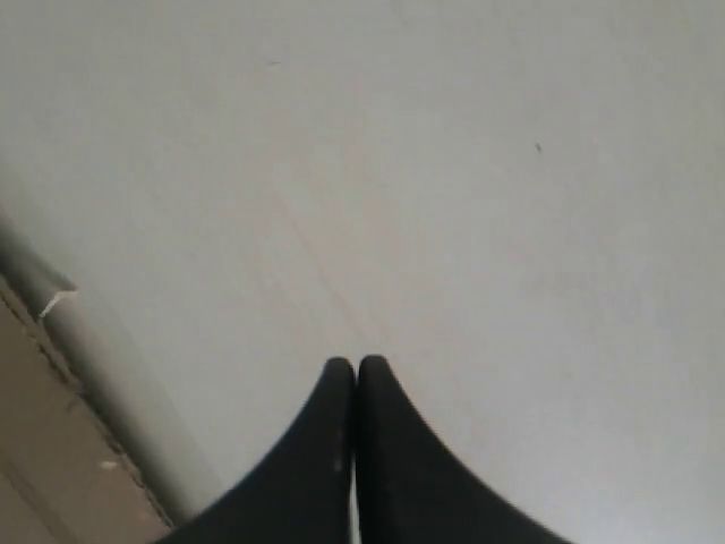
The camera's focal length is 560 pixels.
Prompt: Estimate the camera's range to pixel (563, 132). Answer in millimetres. Number only.
Response: 187

Prompt: For pixel (377, 459) and pixel (570, 45), which is farther from the camera?
Response: pixel (570, 45)

Prompt: What is the distance between the camera and pixel (517, 71), in millimetres? Number only.
Response: 181

